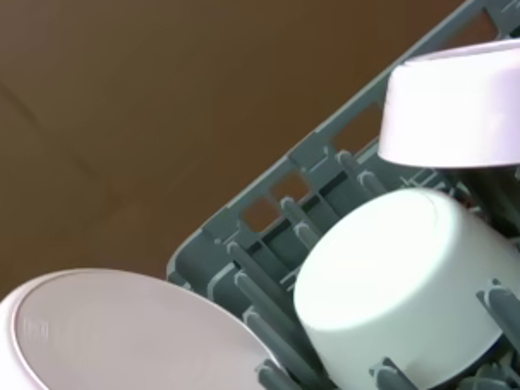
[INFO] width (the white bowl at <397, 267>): 4.1 in.
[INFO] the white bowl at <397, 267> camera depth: 10.1 in.
